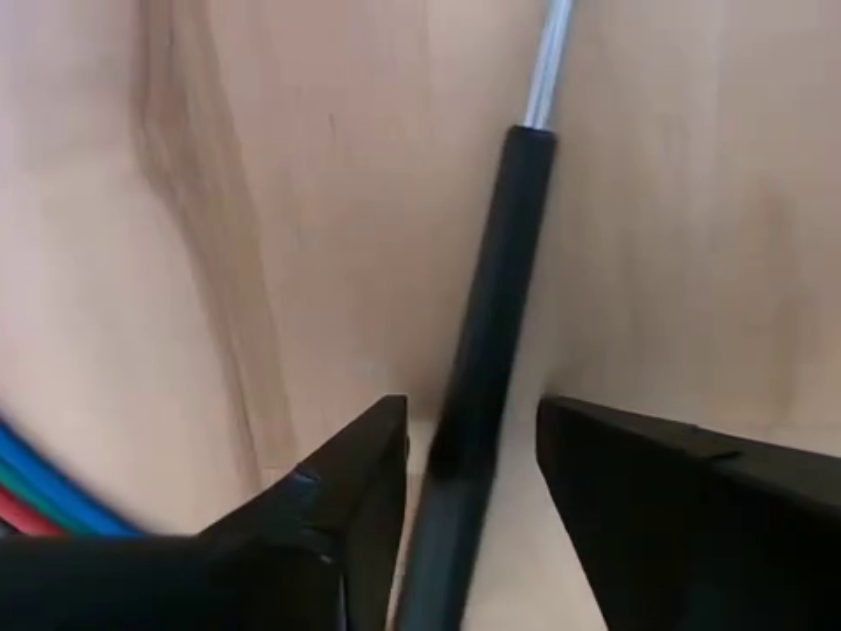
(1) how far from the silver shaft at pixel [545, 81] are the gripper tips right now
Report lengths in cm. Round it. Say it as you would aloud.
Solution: Six centimetres.
